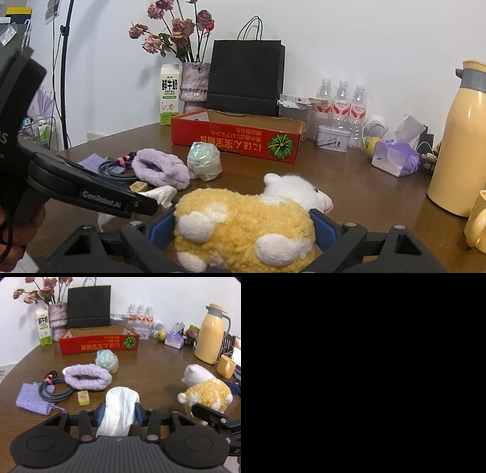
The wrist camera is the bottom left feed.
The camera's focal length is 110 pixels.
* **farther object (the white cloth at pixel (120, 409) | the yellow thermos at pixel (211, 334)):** the yellow thermos
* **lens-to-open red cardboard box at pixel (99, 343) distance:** 429 mm
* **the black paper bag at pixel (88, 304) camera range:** 524 mm
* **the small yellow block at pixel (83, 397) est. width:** 24 mm
